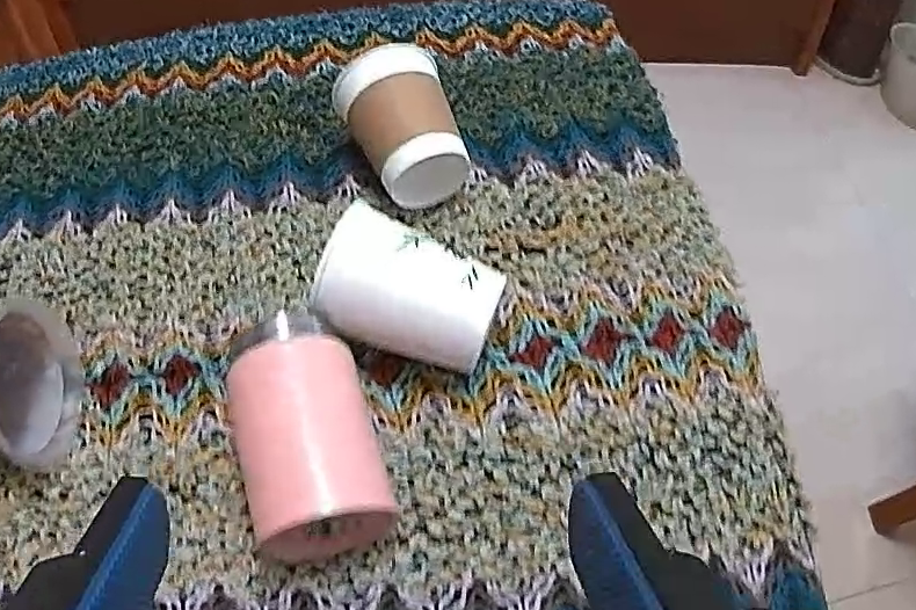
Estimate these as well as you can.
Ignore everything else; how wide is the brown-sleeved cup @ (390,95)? 5.9 centimeters
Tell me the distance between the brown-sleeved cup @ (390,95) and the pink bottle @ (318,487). 23.9 centimeters
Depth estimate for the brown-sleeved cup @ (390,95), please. 41.5 centimeters
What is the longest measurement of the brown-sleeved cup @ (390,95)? 10.3 centimeters
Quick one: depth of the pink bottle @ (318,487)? 28.4 centimeters
